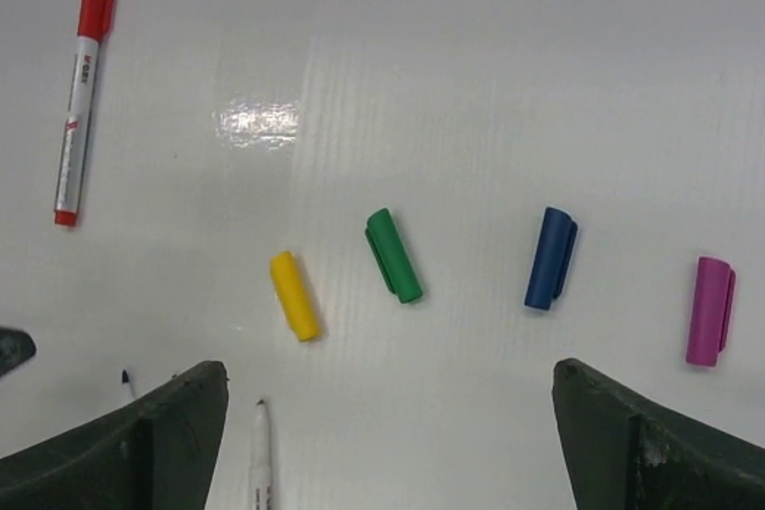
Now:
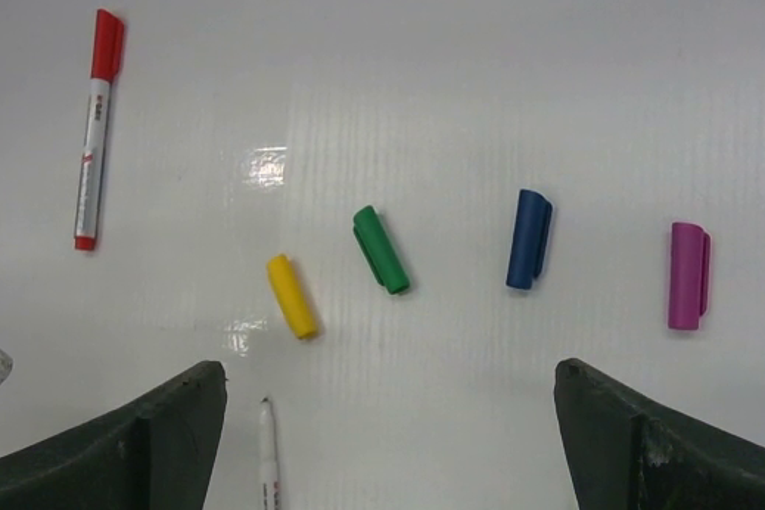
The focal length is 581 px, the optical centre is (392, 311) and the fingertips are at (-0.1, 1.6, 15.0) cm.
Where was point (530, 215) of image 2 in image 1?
[555, 235]
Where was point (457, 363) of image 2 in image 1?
[467, 379]
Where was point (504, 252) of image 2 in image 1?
[524, 270]
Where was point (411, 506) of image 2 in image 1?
out of view
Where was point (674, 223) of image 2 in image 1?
[701, 257]
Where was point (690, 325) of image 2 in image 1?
[708, 361]
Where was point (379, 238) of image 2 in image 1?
[393, 243]
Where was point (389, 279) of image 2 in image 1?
[402, 288]
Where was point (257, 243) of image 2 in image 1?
[259, 237]
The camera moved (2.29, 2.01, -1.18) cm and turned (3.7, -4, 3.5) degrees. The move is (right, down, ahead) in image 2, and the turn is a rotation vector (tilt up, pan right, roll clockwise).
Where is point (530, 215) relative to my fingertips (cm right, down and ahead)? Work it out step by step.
In image 1: (555, 235)
Lens distortion: small
Without the rotation = (555, 235) rotated by (-3.7, 4, -3.5) degrees = (594, 260)
Shift in x = 594 − 530 = 64 px
Pixels from centre = 594 − 392 = 202 px
Depth = (focal length × move right − pixels from centre × move ahead) ÷ shift = (581 × 2.29 − 202 × (-1.18)) ÷ 64 = (1330.49 − (-238.36)) ÷ 64 = 1568.85 ÷ 64 = 24.5 cm
Right of the camera = (x − centre x) × depth ÷ focal length = (530 − 392) × 24.5 ÷ 581 = 5.8 cm
Down from the camera = (y − centre y) × depth ÷ focal length = (215 − 311) × 24.5 ÷ 581 = -4.0 cm
Offset = (right, down, depth) − fingertips = (5.8, -4.0, 24.5) − (-0.1, 1.6, 15.0) = (5.9, -5.6, 9.5) cm
Between the fingers? no
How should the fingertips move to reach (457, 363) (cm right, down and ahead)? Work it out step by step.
In image 1: (467, 379)
Lens distortion: small
Without the rotation = (467, 379) rotated by (-3.7, 4, -3.5) degrees = (515, 412)
Shift in x = 515 − 457 = 58 px
Pixels from centre = 515 − 392 = 123 px
Depth = (focal length × move right − pixels from centre × move ahead) ÷ shift = (581 × 2.29 − 123 × (-1.18)) ÷ 58 = (1330.49 − (-145.14)) ÷ 58 = 1475.63 ÷ 58 = 25.4 cm
Right of the camera = (x − centre x) × depth ÷ focal length = (457 − 392) × 25.4 ÷ 581 = 2.8 cm
Down from the camera = (y − centre y) × depth ÷ focal length = (363 − 311) × 25.4 ÷ 581 = 2.3 cm
Offset = (right, down, depth) − fingertips = (2.8, 2.3, 25.4) − (-0.1, 1.6, 15.0) = (2.9, 0.7, 10.4) cm
Between the fingers? no
